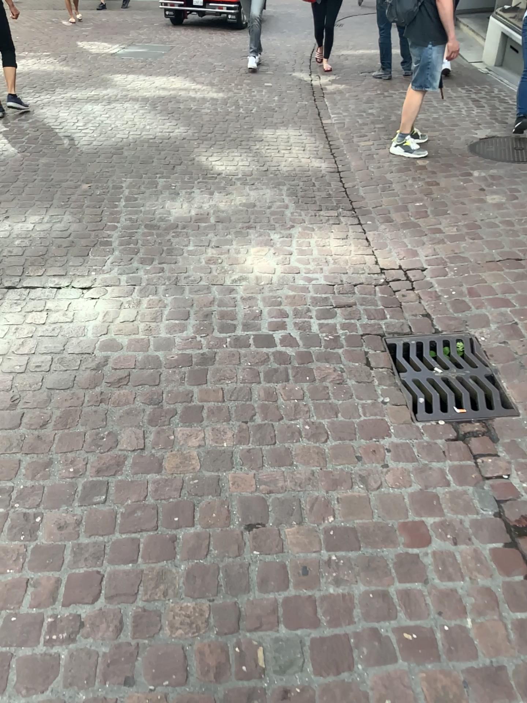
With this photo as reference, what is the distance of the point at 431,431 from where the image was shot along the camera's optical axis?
2.04m

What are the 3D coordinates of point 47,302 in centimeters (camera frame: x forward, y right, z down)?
(263, -97, -19)

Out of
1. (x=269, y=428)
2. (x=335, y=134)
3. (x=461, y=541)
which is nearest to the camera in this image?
(x=461, y=541)

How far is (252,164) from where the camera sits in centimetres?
423

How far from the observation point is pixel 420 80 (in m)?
3.92

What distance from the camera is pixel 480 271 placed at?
9.41 feet

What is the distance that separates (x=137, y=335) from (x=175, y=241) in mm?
882

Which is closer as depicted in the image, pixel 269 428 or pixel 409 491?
pixel 409 491

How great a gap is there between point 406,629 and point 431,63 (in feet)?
11.9

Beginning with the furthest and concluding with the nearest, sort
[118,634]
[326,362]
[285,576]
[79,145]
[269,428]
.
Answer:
[79,145] → [326,362] → [269,428] → [285,576] → [118,634]

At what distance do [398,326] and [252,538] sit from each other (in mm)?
1269

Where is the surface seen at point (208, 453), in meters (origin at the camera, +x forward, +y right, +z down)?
(1.92, -0.18, 0.36)

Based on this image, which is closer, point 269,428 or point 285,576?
point 285,576

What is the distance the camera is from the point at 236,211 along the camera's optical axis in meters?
3.52

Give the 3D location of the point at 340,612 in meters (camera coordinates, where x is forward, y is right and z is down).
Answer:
(1.47, 0.20, 0.68)

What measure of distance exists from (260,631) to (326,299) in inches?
63.5

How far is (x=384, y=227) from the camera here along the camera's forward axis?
3.35 m

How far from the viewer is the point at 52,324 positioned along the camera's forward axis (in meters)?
2.49

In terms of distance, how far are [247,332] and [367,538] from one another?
1.08 m

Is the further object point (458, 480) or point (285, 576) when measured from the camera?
point (458, 480)

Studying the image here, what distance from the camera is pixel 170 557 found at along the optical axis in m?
1.59

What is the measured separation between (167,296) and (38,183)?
172 cm

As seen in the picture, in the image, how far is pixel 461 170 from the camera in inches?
161
